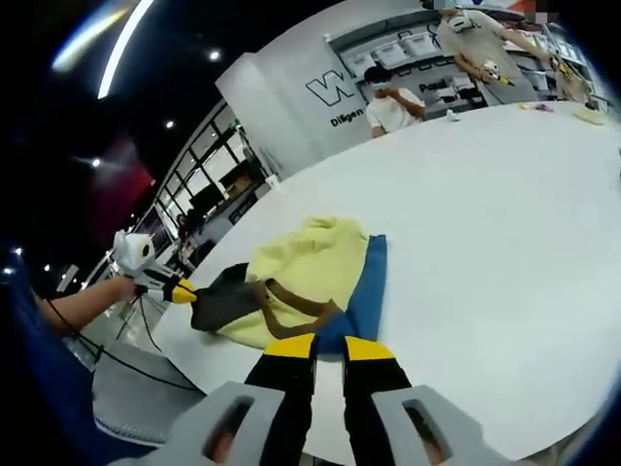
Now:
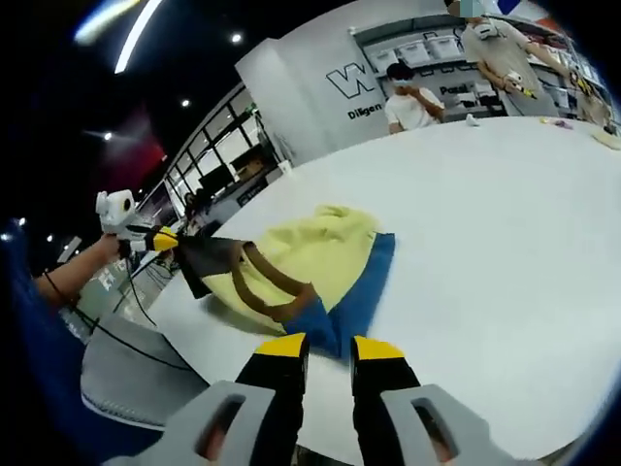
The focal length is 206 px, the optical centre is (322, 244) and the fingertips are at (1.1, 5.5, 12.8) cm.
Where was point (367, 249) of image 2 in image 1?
[362, 253]
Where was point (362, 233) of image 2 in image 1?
[351, 241]
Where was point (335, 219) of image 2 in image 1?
[322, 231]
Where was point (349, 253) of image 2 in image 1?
[343, 259]
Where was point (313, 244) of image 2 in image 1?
[306, 255]
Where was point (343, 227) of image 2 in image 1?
[330, 238]
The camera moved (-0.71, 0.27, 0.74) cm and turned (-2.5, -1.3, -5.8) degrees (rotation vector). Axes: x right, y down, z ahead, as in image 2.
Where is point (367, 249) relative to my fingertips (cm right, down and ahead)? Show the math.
Same point in image 1: (362, 253)
Lens distortion: small
With the camera's turn undone = (362, 253) rotated by (2.5, 1.3, 5.8) degrees = (366, 248)
Disparity in x = 366 - 367 = -1 px, too small to triangulate
Depth ≈ 28.3 cm
Right of the camera = (x - centre x) * depth / focal length = (367 - 322) * 28.3 / 206 = 6.2 cm
Down from the camera = (y - centre y) * depth / focal length = (249 - 244) * 28.3 / 206 = 0.7 cm
From the fingertips = (right, down, depth) - fingertips = (6.2, 0.7, 28.3) - (1.1, 5.5, 12.8) = (5.1, -4.8, 15.5) cm
Is that point where the fingertips would close? no
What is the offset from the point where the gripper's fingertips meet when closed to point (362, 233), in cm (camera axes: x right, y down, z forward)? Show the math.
Same point in image 1: (351, 241)
Lens distortion: small
With the camera's turn undone = (351, 241) rotated by (2.5, 1.3, 5.8) degrees = (356, 235)
Disparity in x = 356 - 362 = -6 px, too small to triangulate
Depth ≈ 31.8 cm
Right of the camera = (x - centre x) * depth / focal length = (362 - 322) * 31.8 / 206 = 6.2 cm
Down from the camera = (y - centre y) * depth / focal length = (233 - 244) * 31.8 / 206 = -1.7 cm
From the fingertips = (right, down, depth) - fingertips = (6.2, -1.7, 31.8) - (1.1, 5.5, 12.8) = (5.1, -7.2, 19.0) cm
Is that point where the fingertips would close? no
